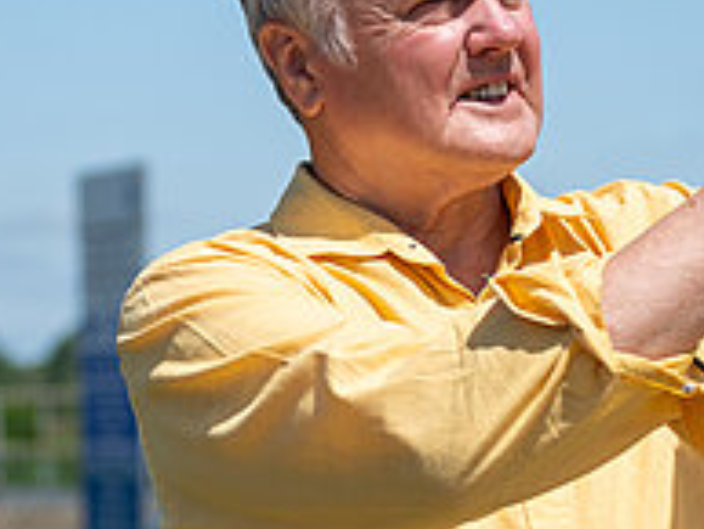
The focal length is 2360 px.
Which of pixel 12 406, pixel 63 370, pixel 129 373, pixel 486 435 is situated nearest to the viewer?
pixel 486 435

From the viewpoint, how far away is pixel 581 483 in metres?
2.38

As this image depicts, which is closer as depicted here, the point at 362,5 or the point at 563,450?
the point at 563,450

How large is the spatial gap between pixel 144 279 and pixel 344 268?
207 mm

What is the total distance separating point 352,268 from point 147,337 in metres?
0.26

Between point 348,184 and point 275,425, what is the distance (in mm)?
517

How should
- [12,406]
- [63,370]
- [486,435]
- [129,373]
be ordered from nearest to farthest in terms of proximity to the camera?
[486,435] → [129,373] → [12,406] → [63,370]

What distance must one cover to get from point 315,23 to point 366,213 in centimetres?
20

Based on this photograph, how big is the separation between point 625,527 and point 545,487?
0.41 m

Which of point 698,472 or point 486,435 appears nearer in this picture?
point 486,435

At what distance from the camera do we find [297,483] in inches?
80.9

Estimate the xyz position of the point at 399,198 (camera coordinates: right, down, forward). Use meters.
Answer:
(0.05, -0.07, 2.48)

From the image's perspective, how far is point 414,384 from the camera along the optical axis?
196 centimetres

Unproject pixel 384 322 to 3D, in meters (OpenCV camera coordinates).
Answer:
(0.03, 0.05, 2.18)

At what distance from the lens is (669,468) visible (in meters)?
2.42

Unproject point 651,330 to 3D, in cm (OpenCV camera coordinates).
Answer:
(24, 5, 192)

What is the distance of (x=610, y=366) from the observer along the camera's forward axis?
1.90 metres

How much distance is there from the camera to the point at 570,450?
1951 millimetres

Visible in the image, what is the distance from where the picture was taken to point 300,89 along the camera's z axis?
2.51m

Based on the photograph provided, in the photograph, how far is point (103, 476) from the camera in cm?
1366

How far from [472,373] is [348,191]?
24.1 inches

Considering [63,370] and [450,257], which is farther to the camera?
[63,370]

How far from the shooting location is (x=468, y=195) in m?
2.51
